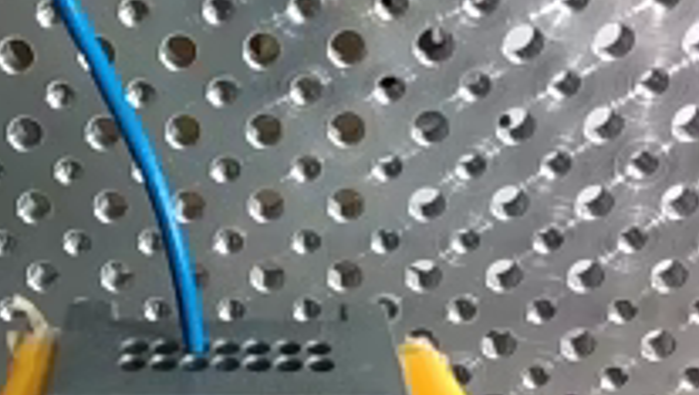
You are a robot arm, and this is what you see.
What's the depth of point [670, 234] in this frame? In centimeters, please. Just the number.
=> 26.5
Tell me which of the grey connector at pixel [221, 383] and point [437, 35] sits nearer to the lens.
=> grey connector at pixel [221, 383]
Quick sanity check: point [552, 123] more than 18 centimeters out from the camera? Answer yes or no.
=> yes
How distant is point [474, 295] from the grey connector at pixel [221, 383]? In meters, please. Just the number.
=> 0.152
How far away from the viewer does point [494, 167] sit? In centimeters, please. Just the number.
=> 25.5
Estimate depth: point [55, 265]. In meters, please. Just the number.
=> 0.261
